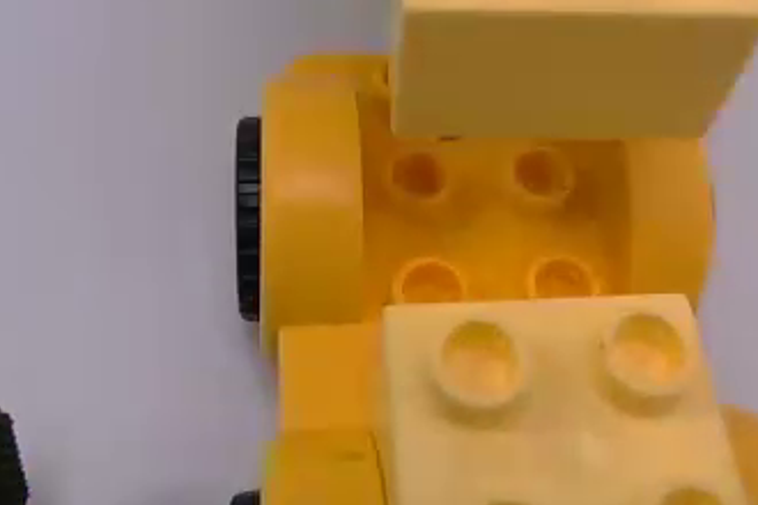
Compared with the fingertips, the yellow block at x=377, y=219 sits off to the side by 0.9 centimetres left.
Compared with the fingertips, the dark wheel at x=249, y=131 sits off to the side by 2.6 centimetres left.
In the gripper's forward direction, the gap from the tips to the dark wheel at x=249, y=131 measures 3.3 centimetres.
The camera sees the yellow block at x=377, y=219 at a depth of 11.2 centimetres.
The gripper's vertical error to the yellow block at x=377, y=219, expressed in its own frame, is 1.3 centimetres up.
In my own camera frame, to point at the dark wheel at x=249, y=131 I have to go up.
